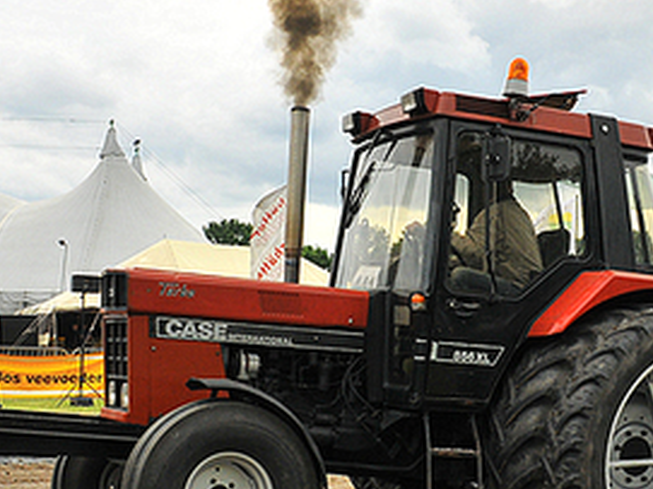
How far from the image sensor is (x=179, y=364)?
4852 mm

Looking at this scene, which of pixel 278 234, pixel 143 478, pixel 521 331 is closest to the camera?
pixel 143 478

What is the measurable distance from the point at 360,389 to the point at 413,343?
0.43m

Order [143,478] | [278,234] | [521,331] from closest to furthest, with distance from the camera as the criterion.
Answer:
[143,478] < [521,331] < [278,234]

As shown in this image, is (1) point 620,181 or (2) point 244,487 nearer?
(2) point 244,487

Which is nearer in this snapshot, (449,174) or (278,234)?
(449,174)

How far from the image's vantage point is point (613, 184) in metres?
5.42

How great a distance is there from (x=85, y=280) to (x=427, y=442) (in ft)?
6.53

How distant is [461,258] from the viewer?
496 centimetres

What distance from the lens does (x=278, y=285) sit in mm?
4918

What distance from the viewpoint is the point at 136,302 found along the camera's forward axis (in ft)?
15.7

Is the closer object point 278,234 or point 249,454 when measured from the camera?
point 249,454

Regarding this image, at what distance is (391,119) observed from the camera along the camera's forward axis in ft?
17.6

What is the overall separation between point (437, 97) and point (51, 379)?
12.6 meters

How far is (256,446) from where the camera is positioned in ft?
14.5

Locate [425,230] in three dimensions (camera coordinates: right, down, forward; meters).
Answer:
(0.46, -0.07, 4.96)

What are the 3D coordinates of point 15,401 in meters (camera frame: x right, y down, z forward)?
(-4.39, 2.22, 15.43)

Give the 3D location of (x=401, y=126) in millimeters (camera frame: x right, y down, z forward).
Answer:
(366, -575, 5281)

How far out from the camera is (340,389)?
5124 millimetres

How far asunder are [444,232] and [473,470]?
1145 millimetres

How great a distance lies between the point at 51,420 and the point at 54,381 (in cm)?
1217

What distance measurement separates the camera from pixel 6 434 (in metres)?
4.69

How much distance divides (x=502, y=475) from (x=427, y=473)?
33cm
